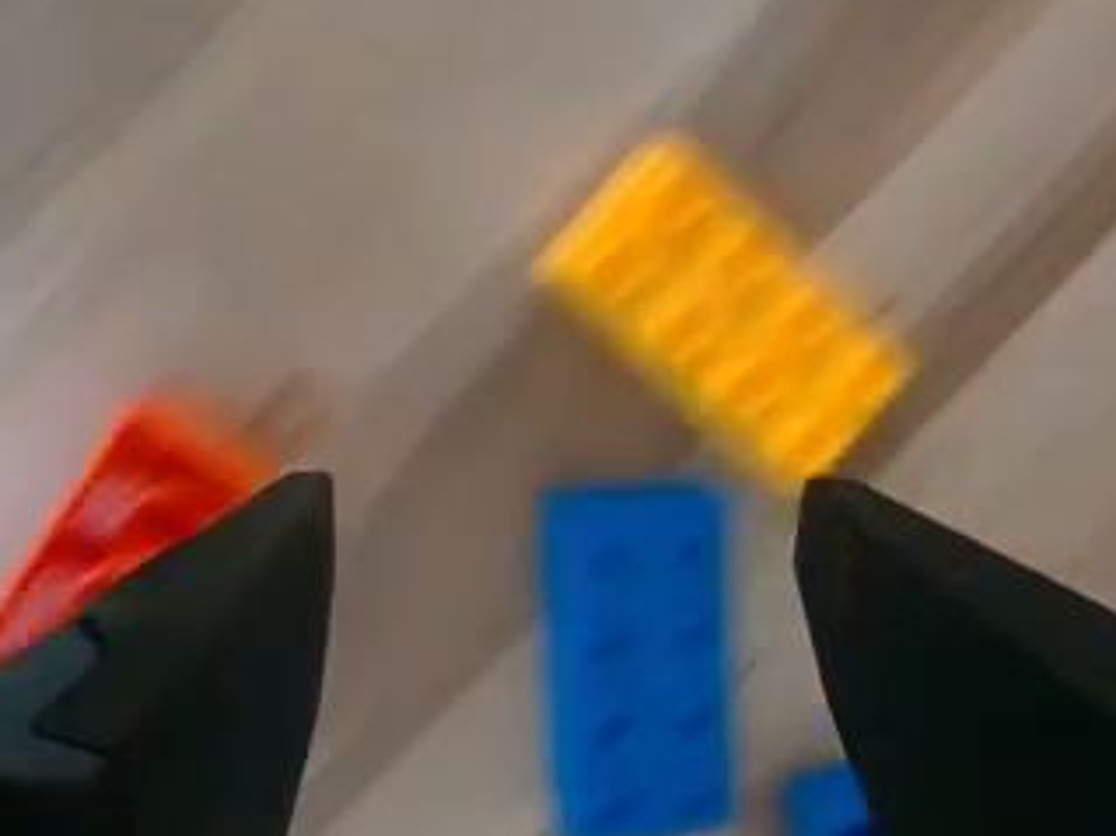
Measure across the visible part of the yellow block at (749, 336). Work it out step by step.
Actual span ≈ 6.6 cm
Edge pixels: (595, 193), (860, 438)
Apparent span = sqrt((860 - 595)^2 + (438 - 193)^2) = 361 px
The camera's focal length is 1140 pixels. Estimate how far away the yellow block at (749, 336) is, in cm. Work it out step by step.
Depth = focal length * actual span / apparent span = 1140 * 6.6 / 361 = 20.8 cm
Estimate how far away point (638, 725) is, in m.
0.212
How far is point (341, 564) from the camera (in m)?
0.214
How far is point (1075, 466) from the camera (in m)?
0.236
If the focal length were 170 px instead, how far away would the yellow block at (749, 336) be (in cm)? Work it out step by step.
Depth = focal length * actual span / apparent span = 170 * 6.6 / 361 = 3.1 cm
